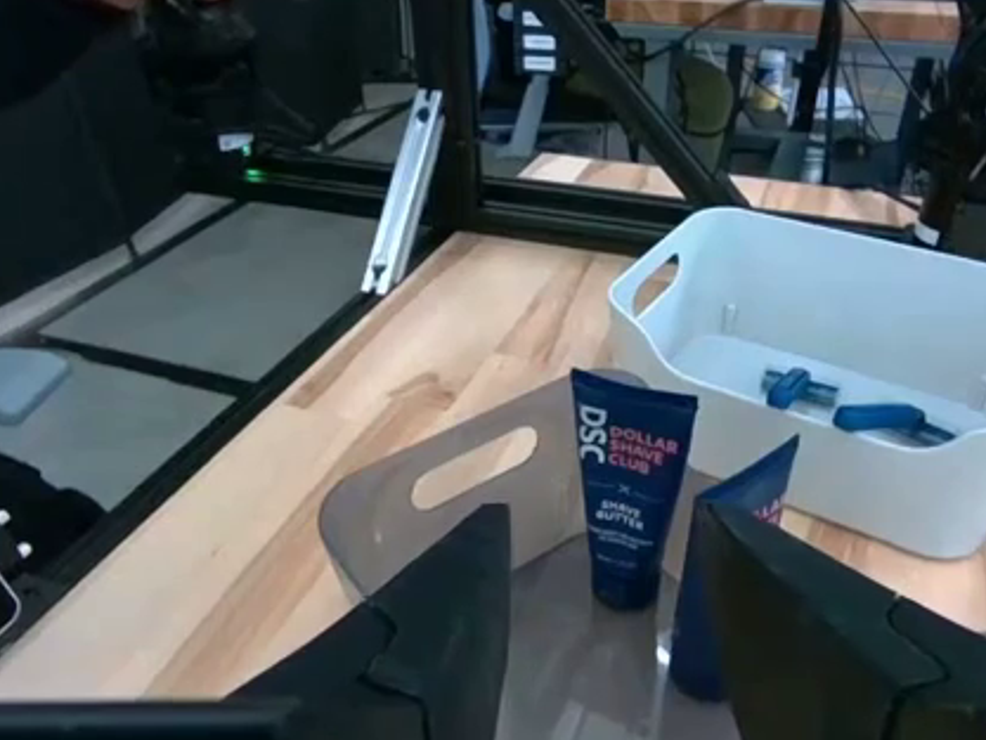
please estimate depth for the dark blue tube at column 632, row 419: In camera coordinates, the dark blue tube at column 632, row 419 has a depth of 264 mm.
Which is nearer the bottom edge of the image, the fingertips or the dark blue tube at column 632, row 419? The fingertips are closer to the bottom edge than the dark blue tube at column 632, row 419.
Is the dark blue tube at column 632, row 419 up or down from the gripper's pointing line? For pointing at the dark blue tube at column 632, row 419, the required vertical shift in the end effector's frame is down.
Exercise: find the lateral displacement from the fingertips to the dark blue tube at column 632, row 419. Relative to the jaws, the side-to-side position of the dark blue tube at column 632, row 419 is 19 mm to the right.
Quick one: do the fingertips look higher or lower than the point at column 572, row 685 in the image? The fingertips are higher in the image.
